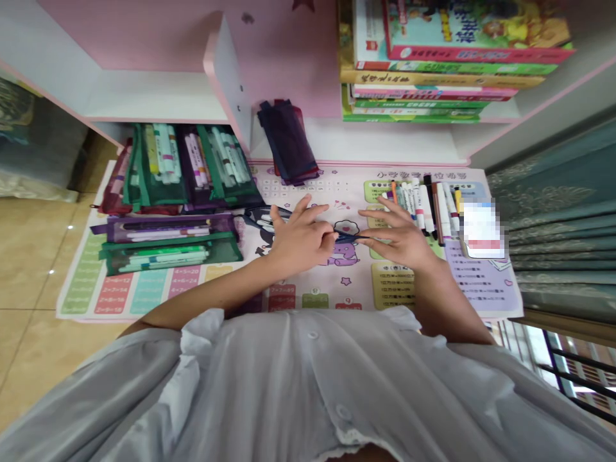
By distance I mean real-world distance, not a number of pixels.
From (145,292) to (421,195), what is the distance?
558 millimetres

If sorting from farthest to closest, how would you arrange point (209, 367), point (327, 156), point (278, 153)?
point (327, 156) > point (278, 153) > point (209, 367)

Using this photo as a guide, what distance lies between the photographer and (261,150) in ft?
1.442

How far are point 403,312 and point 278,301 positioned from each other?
7.94 inches

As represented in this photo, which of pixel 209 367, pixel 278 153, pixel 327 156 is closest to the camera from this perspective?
pixel 209 367

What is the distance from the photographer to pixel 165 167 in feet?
1.086

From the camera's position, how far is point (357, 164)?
44.5cm

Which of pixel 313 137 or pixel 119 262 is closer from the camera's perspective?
pixel 119 262

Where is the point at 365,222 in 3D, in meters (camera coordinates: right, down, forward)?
(0.116, -0.023, 0.404)

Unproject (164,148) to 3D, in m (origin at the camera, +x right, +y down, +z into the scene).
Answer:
(-0.248, -0.188, 0.338)

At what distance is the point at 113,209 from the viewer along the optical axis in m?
0.365

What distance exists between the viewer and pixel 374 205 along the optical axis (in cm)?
41.9

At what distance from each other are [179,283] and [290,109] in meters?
0.508

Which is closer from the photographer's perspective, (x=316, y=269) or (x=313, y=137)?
(x=316, y=269)

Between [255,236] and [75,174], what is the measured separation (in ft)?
4.140

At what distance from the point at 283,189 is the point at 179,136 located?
0.223 metres

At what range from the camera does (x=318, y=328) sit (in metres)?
0.222

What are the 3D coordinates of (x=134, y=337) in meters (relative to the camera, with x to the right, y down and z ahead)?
(-0.196, 0.160, 0.219)

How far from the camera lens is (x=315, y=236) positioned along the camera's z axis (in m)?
0.259

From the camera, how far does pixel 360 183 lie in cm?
42.9

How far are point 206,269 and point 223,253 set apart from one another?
4.7cm

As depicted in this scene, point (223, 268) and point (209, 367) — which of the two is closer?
point (209, 367)

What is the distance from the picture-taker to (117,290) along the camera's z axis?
1.112ft
